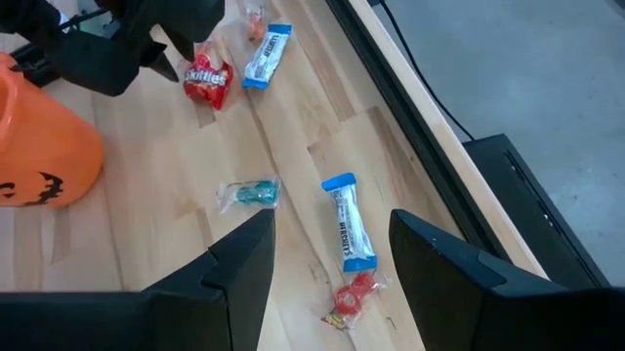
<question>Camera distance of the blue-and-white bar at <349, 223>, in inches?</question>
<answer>11.4</answer>
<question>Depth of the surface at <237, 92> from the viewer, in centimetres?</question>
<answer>39.0</answer>
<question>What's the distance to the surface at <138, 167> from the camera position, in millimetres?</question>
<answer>392</answer>
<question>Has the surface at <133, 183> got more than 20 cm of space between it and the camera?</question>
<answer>yes</answer>
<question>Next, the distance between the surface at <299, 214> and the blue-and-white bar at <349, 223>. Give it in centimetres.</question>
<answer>5.9</answer>
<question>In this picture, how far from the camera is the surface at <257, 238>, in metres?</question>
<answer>0.082</answer>
